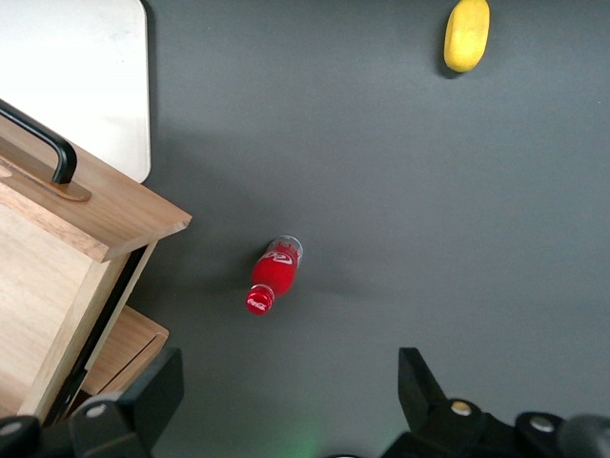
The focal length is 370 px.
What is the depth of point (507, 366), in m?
0.588
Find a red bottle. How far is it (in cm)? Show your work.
Position in the image: (274, 274)
Edges: (256, 266), (291, 284)
Span in pixels = sqrt((291 - 256)^2 + (284 - 266)^2) = 39 px
Physical span ≈ 4.8 cm
Distance from the camera = focal length * physical span / span in pixels = 370 * 4.8 / 39 = 45.5 cm
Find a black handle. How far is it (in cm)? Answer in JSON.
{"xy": [67, 155], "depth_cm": 27.9}
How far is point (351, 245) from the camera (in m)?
0.563
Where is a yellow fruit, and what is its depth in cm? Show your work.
Position in the image: (469, 19)
Edges: (446, 31), (486, 38)
Span in pixels = sqrt((486 - 446)^2 + (38 - 31)^2) = 41 px
Physical span ≈ 4.8 cm
Distance from the camera = focal length * physical span / span in pixels = 370 * 4.8 / 41 = 43.3 cm
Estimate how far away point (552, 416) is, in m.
0.089
